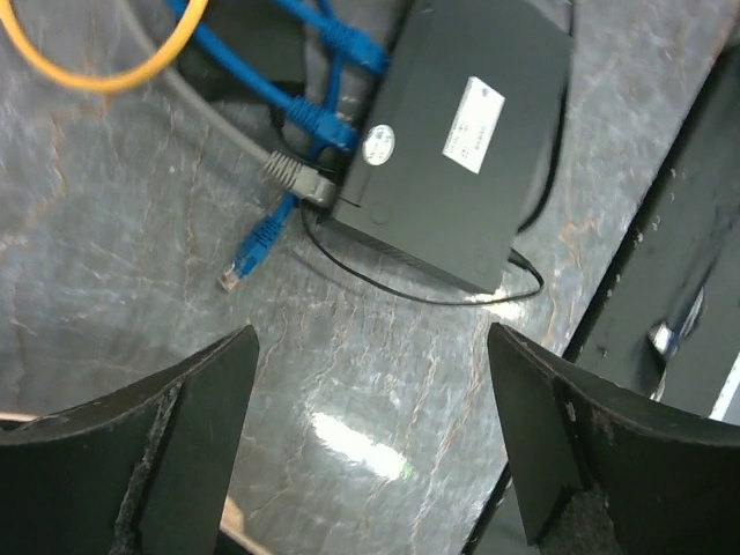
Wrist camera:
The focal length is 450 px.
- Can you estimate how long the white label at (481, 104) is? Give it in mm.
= 45
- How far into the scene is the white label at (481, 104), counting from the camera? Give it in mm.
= 233
